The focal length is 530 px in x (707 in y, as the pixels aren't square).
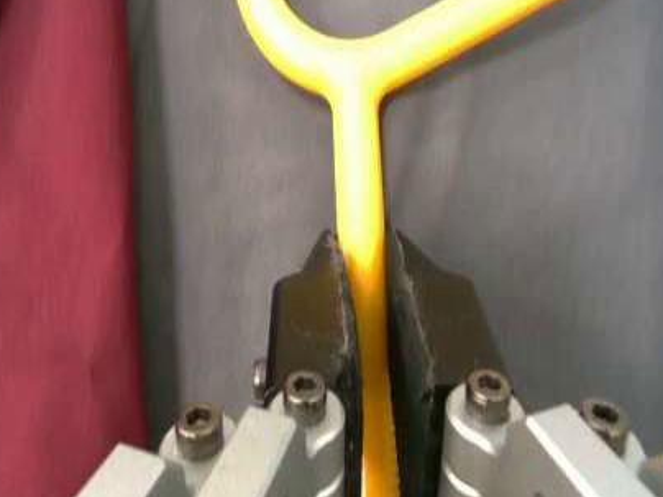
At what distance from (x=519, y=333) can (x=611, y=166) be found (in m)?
0.04

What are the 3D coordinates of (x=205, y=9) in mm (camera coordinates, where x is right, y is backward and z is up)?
(-37, -157, 53)

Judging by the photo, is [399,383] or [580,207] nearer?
[399,383]

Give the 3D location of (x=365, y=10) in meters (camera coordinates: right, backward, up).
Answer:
(0.010, -0.159, 0.053)

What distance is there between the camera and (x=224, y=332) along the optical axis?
14.5cm

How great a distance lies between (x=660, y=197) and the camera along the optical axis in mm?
154

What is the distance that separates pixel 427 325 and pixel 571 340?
68 mm

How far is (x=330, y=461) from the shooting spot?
0.08m

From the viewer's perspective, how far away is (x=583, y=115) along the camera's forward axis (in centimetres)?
15.6

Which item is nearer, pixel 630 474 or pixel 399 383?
pixel 630 474

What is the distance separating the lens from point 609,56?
15.8 cm

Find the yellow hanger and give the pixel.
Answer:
[358,140]

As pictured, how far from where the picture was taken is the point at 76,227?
143mm

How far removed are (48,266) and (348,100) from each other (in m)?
0.09

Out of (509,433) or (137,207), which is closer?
(509,433)

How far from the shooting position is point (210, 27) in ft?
0.51

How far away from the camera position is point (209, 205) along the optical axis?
150 mm

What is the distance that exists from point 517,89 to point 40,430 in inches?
5.88
